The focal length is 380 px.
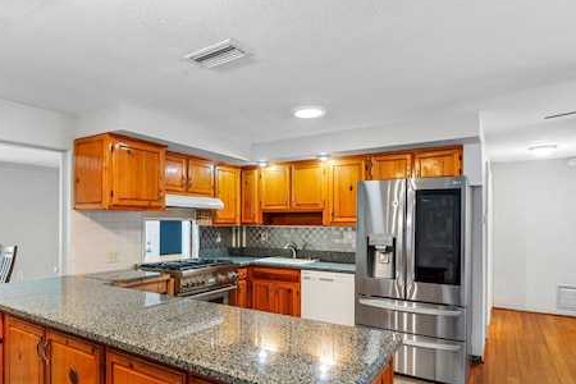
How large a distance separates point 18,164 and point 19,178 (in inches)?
9.3

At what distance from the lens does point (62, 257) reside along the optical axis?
10.9 feet

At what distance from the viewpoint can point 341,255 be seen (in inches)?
188

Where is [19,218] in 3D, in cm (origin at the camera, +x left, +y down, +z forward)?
(452, 44, 588)

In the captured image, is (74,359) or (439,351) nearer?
(74,359)

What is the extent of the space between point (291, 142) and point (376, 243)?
1609 millimetres

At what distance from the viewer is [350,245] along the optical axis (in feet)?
15.6

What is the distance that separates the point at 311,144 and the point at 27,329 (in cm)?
328

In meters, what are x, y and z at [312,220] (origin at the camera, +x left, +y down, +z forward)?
(-0.30, 0.39, 4.92)

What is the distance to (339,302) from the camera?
155 inches

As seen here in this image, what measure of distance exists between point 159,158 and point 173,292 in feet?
4.38

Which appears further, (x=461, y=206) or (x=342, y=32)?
(x=461, y=206)

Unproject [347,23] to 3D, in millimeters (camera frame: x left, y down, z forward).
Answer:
(-282, -827, 1972)

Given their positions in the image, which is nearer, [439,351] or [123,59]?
[123,59]

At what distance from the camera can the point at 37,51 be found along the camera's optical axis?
7.01ft

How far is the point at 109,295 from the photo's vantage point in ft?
7.22

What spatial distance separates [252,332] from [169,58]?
1.68 meters

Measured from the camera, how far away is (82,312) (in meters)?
1.75

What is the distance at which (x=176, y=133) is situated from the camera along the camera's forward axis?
11.8 ft

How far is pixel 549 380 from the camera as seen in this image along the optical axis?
3426 millimetres

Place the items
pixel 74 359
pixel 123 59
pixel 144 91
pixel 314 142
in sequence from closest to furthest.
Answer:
pixel 74 359 → pixel 123 59 → pixel 144 91 → pixel 314 142

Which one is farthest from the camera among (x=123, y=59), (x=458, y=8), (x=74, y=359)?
(x=123, y=59)

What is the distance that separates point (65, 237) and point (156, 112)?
1.46 meters
